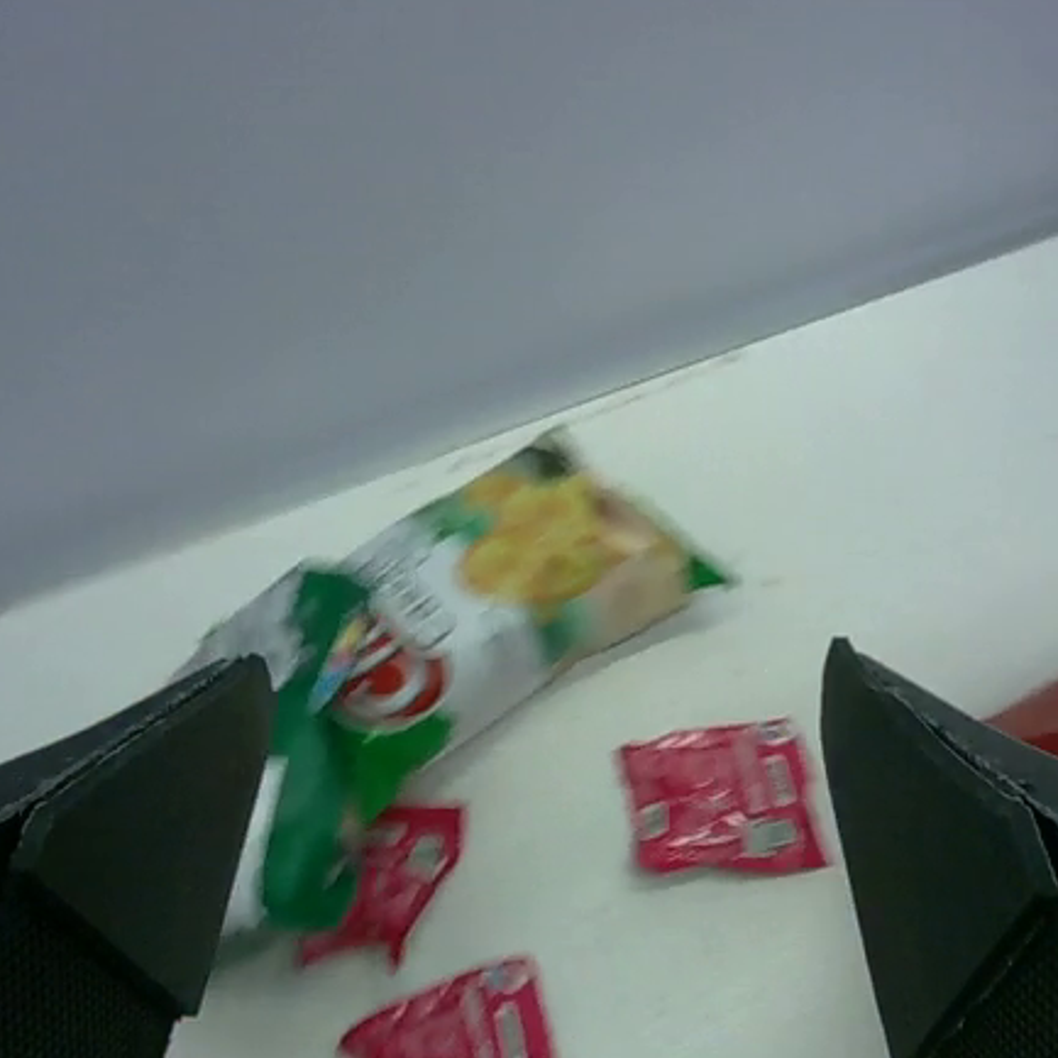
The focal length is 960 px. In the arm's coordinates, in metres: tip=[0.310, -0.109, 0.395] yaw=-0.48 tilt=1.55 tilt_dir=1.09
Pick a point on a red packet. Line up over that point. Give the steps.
Red packet: pixel (460, 1049)
Spot straight below the gripper: below the image
Gap right in the image: about -0.075 m
Gap up in the image: about 0.039 m
Image right, in the arm's axes = (cos(yaw), sin(yaw)) = (cos(-0.48), sin(-0.48)) = (0.887, -0.462)
Image up, in the arm's axes = (-sin(yaw), cos(yaw)) = (0.462, 0.887)
Move = gap right * image right + gap up * image up = -0.075 * (0.887, -0.462) + 0.039 * (0.462, 0.887) = (-0.049, 0.069) m
Target = tip + move = (0.310, -0.109) + (-0.049, 0.069) = (0.261, -0.040) m
Distance to move = sqrt((-0.049)^2 + 0.069^2) = 0.085 m
Lined up before the move (within 0.02 m)? 0.085 >= 0.02, so no
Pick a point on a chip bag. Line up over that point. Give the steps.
Chip bag: pixel (531, 568)
Spot straight below the gripper: below the image
Gap right in the image: about -0.041 m
Gap up in the image: about 0.264 m
Image right, in the arm's axes = (cos(yaw), sin(yaw)) = (cos(-0.48), sin(-0.48)) = (0.887, -0.462)
Image up, in the arm's axes = (-sin(yaw), cos(yaw)) = (0.462, 0.887)
Move = gap right * image right + gap up * image up = -0.041 * (0.887, -0.462) + 0.264 * (0.462, 0.887) = (0.086, 0.253) m
Target = tip + move = (0.310, -0.109) + (0.086, 0.253) = (0.396, 0.144) m
Distance to move = sqrt(0.086^2 + 0.253^2) = 0.267 m
Lined up before the move (within 0.02 m)? 0.267 >= 0.02, so no
